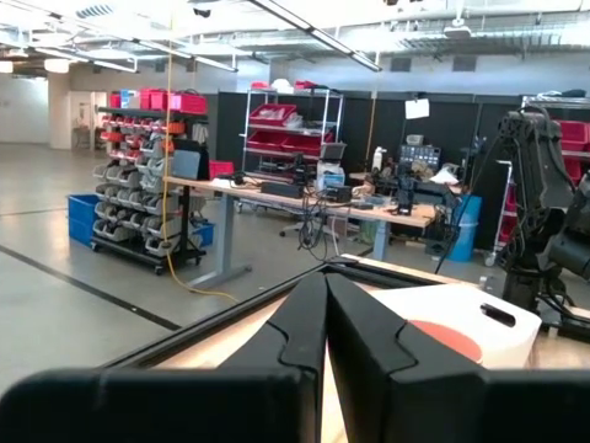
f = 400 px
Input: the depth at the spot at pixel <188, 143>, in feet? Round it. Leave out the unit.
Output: 9
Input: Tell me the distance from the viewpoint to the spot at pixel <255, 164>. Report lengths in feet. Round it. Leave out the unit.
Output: 17
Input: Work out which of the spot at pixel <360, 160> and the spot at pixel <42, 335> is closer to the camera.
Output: spot at pixel <42, 335>
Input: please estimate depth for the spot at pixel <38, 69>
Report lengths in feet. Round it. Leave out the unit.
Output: 17
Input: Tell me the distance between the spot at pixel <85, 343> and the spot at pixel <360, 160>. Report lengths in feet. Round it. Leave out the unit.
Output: 12
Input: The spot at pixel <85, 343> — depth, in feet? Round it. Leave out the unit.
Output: 7
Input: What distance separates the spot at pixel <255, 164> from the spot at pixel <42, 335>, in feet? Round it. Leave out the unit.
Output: 12
